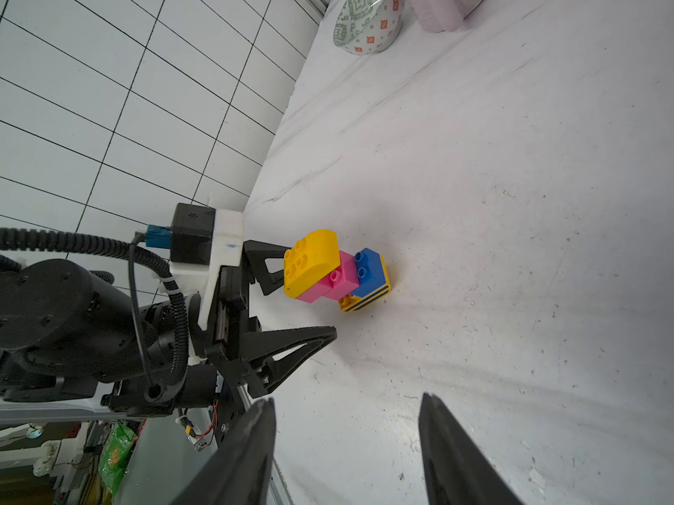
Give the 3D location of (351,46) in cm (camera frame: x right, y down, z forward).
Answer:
(2.1, -26.2, 38.5)

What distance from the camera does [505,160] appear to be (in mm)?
229

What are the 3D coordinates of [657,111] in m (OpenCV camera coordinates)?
(0.195, -0.080, 0.166)

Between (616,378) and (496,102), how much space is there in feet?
0.71

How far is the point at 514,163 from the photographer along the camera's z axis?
0.22m

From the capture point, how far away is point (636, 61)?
0.18 m

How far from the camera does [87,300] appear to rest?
0.19 metres

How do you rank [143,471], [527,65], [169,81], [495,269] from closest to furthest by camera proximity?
[495,269] → [527,65] → [169,81] → [143,471]

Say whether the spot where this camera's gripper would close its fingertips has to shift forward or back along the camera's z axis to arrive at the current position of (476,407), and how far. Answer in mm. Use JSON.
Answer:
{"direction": "forward", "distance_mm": 99}

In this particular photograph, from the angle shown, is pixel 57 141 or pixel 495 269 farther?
pixel 57 141

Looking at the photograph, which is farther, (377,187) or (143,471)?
(143,471)

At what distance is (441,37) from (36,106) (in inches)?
26.17

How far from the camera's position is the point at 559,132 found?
204 mm

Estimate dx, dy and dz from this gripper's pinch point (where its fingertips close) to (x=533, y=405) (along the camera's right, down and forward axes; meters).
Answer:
(0.118, 0.037, 0.076)

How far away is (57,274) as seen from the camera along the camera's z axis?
0.20 metres

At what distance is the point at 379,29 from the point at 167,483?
78.4 centimetres

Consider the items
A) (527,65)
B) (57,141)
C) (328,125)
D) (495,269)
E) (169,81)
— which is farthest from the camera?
(169,81)

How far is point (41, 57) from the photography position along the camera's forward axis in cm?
49.2

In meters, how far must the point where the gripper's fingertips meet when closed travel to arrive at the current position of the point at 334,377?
0.22

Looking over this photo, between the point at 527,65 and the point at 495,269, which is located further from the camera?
the point at 527,65

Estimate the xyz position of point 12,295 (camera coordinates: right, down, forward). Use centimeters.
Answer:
(-21.2, 2.6, 19.1)

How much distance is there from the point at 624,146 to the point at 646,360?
12.1 centimetres

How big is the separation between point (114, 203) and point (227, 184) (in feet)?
0.73

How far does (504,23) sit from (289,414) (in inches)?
17.68

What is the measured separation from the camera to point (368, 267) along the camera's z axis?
263 millimetres

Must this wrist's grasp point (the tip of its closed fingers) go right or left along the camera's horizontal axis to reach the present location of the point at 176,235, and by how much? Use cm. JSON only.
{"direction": "left", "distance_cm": 11.0}

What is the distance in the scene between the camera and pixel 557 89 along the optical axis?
0.21 meters
